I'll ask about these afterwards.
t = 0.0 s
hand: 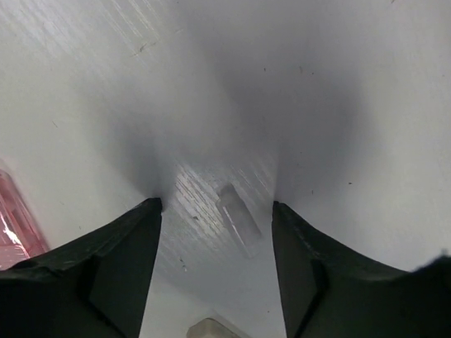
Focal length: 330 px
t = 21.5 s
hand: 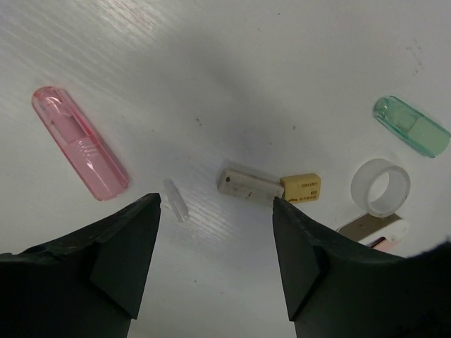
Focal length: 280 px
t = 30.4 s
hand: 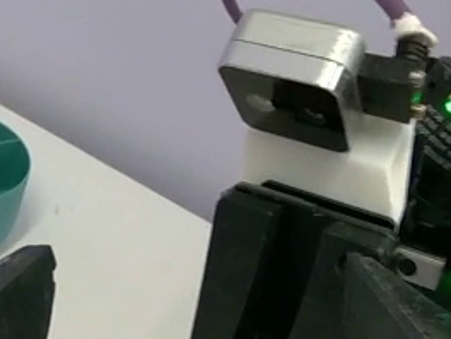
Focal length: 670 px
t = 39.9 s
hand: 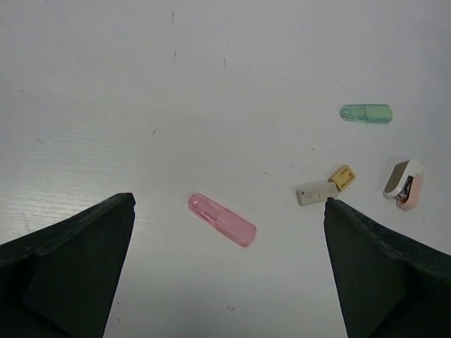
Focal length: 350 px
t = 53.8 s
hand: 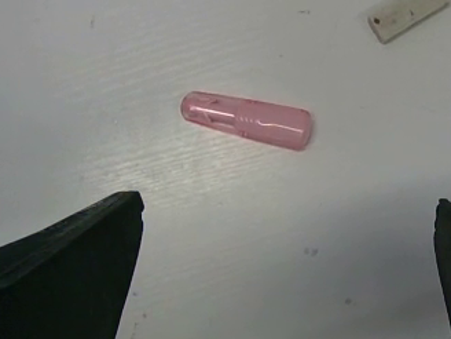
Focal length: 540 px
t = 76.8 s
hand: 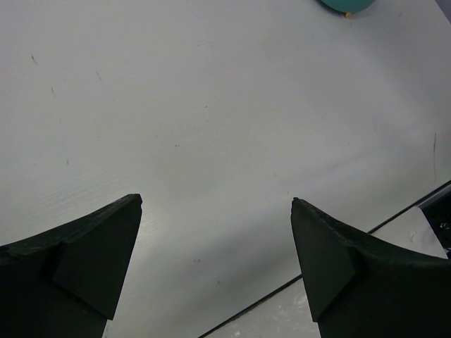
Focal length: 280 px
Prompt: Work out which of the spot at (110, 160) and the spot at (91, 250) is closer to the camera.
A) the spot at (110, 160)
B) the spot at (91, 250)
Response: B

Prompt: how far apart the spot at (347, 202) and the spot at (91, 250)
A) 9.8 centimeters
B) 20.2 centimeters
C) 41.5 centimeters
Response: C

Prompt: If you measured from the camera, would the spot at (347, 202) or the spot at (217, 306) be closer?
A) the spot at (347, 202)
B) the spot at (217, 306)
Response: B

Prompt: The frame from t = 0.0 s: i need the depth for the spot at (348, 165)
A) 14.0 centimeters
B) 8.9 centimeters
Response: A

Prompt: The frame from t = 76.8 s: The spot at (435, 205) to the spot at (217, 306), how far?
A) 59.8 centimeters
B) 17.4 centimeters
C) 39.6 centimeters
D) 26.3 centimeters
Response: C

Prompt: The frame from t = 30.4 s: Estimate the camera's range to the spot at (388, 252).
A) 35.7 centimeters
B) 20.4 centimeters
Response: B

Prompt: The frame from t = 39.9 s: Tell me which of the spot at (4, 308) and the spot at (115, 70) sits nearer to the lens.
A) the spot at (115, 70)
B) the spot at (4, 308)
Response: B

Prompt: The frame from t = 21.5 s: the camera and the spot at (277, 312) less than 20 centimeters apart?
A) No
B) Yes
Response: A

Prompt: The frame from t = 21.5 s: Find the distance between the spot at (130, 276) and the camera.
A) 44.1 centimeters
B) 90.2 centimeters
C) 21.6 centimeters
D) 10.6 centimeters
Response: D

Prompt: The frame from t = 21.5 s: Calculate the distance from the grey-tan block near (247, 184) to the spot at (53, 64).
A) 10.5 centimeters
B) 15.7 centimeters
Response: B

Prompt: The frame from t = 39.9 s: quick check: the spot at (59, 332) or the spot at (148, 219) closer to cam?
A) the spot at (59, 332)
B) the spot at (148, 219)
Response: A

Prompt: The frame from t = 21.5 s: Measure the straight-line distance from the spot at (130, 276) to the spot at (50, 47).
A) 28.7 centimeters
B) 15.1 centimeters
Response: B

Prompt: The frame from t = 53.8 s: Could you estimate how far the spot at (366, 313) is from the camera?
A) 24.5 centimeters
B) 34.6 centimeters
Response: B

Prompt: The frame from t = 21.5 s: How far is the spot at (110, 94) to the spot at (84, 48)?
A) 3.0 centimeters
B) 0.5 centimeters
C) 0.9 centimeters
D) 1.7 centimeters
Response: A

